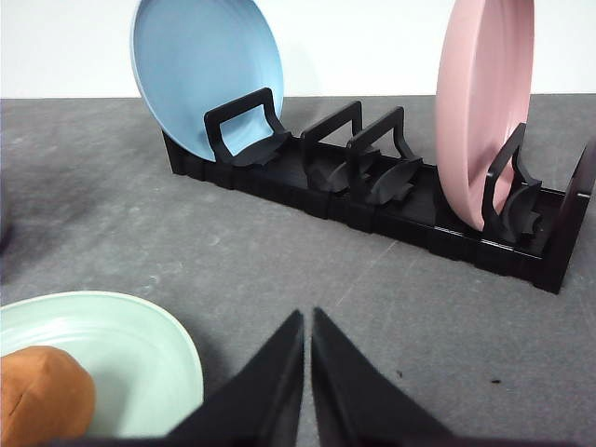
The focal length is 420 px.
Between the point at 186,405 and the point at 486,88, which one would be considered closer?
the point at 186,405

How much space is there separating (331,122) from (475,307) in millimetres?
207

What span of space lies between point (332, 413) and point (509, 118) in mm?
389

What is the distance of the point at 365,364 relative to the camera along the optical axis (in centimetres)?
9.1

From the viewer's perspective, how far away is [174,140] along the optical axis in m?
0.42

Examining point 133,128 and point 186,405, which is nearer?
point 186,405

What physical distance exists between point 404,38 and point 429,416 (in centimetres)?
66.0

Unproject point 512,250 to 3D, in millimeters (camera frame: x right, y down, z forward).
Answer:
(148, 20, 304)

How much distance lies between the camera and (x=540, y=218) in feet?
1.17

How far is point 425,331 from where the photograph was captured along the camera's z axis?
0.27 m

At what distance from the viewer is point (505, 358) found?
25.2 cm

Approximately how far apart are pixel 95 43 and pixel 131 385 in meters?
0.68

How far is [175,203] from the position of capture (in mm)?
433

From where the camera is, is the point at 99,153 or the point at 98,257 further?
the point at 99,153

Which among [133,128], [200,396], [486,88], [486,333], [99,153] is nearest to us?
[200,396]

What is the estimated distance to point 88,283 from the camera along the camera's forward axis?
0.33 m

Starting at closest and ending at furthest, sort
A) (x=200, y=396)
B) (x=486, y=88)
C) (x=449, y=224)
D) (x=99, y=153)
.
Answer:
(x=200, y=396) → (x=449, y=224) → (x=486, y=88) → (x=99, y=153)

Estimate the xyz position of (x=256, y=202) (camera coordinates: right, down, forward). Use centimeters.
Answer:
(-5.0, -2.0, 42.6)

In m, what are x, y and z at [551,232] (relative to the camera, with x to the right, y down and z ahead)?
(0.170, 0.007, 0.294)

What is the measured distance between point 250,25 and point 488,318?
41.0 cm

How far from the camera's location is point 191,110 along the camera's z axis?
1.481ft

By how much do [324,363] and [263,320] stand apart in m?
0.20

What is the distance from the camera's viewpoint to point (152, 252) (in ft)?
1.19
